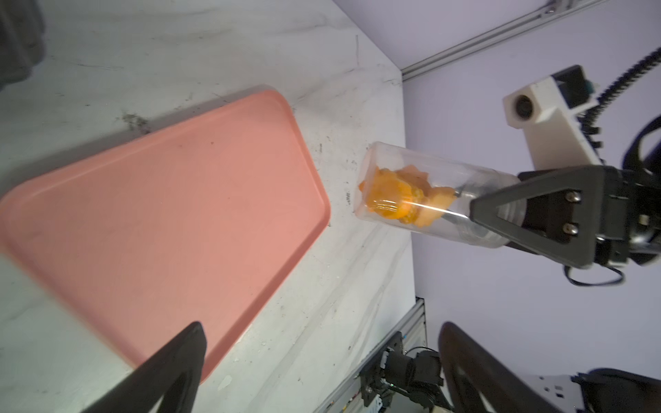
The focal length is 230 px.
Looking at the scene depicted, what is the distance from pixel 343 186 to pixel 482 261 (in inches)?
20.34

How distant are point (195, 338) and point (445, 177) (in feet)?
0.599

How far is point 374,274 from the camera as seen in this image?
0.554 meters

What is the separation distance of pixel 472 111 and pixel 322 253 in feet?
2.047

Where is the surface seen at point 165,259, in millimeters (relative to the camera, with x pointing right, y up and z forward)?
(-157, -52, 229)

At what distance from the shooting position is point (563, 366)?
585 millimetres

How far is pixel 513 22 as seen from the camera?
23.87 inches

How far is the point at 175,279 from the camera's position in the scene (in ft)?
0.769

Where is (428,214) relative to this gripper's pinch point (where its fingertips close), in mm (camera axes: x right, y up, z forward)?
(80, 43, 84)

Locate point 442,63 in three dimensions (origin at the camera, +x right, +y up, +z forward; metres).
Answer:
(0.368, 0.411, 0.726)

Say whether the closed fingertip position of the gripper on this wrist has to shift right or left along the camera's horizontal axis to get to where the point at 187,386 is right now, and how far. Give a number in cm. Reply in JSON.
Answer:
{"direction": "left", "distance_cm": 4.8}

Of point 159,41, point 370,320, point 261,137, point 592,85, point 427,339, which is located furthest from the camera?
point 427,339

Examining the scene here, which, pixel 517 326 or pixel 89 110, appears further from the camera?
pixel 517 326

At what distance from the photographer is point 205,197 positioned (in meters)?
0.261

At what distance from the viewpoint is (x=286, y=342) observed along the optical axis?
34.3 cm

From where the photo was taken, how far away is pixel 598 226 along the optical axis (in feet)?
0.499

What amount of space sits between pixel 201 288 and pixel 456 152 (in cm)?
75.0

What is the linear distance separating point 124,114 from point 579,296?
3.028 ft

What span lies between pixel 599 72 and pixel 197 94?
2.757ft

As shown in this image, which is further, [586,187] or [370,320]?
[370,320]

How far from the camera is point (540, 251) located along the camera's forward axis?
16.2cm

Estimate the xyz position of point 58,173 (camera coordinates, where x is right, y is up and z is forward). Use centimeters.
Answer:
(-20.2, 2.1, 17.4)

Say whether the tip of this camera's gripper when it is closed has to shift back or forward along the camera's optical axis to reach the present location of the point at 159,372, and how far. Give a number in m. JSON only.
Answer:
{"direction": "back", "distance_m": 0.028}

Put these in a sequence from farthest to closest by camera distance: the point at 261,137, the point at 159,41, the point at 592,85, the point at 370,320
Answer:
the point at 370,320, the point at 261,137, the point at 159,41, the point at 592,85

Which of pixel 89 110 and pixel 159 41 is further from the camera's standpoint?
pixel 159 41

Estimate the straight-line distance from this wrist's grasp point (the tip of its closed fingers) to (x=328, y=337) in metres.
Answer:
0.364

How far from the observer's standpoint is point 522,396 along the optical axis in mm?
61
